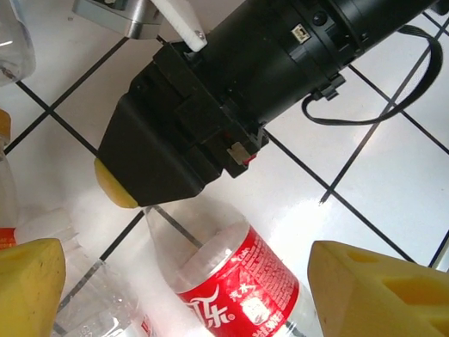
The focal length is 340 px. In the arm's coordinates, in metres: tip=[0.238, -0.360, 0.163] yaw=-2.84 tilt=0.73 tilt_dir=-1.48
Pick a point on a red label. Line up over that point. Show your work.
Red label: pixel (247, 300)
Going straight down, the gripper lands at: (145, 233)
Error right in the image ≈ 0.051 m
Error up in the image ≈ -0.033 m
Image right, in the arm's axes = (cos(yaw), sin(yaw)) = (cos(-2.84), sin(-2.84)) = (-0.955, -0.297)
Image up, in the arm's axes = (-sin(yaw), cos(yaw)) = (0.297, -0.955)
Move = error right * image right + error up * image up = 0.051 * (-0.955, -0.297) + (-0.033) * (0.297, -0.955) = (-0.059, 0.016) m
Target = tip + move = (0.238, -0.360) + (-0.059, 0.016) = (0.179, -0.344) m
Length of the move = sqrt((-0.059)^2 + 0.016^2) = 0.061 m
Already lined up (within 0.02 m)? 0.061 >= 0.02, so no
